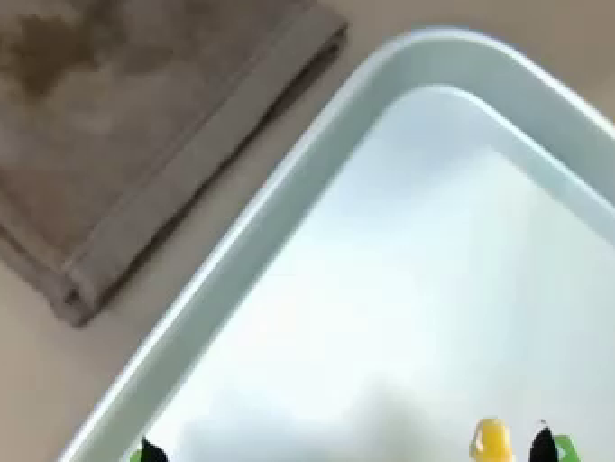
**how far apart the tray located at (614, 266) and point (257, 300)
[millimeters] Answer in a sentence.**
The straight-line distance between the tray located at (614, 266) and point (257, 300) is 156mm.

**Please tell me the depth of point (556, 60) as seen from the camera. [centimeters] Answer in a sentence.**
Along the camera's viewing axis, point (556, 60) is 29.1cm out.

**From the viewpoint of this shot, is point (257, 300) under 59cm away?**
Yep

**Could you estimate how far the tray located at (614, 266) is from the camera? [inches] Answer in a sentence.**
The tray located at (614, 266) lies at roughly 10.7in from the camera.

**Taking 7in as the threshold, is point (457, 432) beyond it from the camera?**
Yep

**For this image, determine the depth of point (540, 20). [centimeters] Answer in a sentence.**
In this image, the depth of point (540, 20) is roughly 29.4cm.

